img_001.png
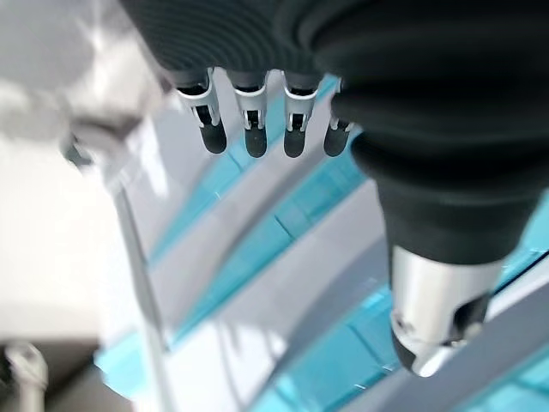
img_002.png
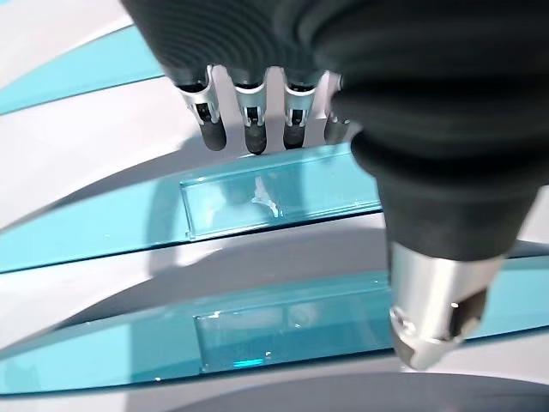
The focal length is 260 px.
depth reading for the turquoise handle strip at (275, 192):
0.120 m
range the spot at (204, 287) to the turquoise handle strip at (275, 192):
0.055 m
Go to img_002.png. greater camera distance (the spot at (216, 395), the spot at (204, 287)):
the spot at (204, 287)
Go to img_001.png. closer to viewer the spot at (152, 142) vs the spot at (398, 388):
the spot at (398, 388)
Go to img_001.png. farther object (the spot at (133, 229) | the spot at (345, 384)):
the spot at (133, 229)
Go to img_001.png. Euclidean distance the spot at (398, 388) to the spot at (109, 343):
0.389 m
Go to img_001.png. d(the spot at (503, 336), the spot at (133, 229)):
0.385 m
